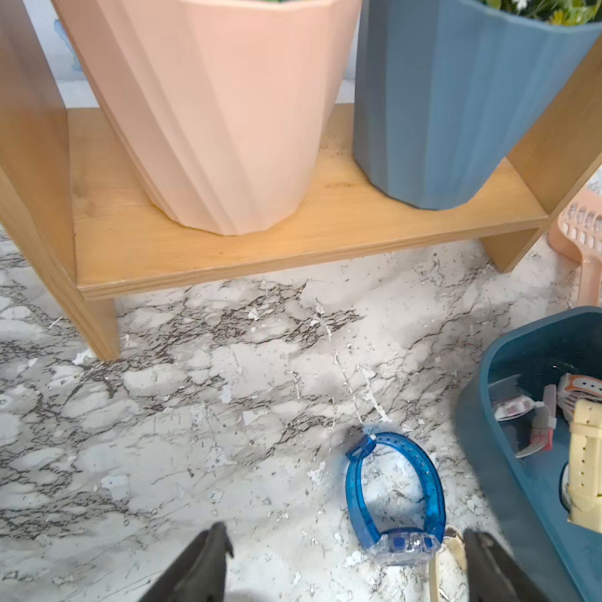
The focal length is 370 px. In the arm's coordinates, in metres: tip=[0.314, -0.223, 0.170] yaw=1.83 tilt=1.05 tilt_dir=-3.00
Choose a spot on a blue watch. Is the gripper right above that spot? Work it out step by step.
Blue watch: pixel (405, 546)
Going straight down, the gripper lands at: (292, 572)
Offset right in the picture ≈ 0.060 m
Offset up in the picture ≈ 0.011 m
Picture right, in the arm's axes = (cos(yaw), sin(yaw)) = (cos(1.83), sin(1.83)) = (-0.256, 0.967)
Picture up, in the arm's axes = (-sin(yaw), cos(yaw)) = (-0.967, -0.256)
Move = offset right * picture right + offset up * picture up = 0.060 * (-0.256, 0.967) + 0.011 * (-0.967, -0.256) = (-0.026, 0.055) m
Goal = tip + move = (0.314, -0.223) + (-0.026, 0.055) = (0.288, -0.168) m
Distance to move = sqrt((-0.026)^2 + 0.055^2) = 0.061 m
Lined up (within 0.02 m)? 0.061 >= 0.02, so no
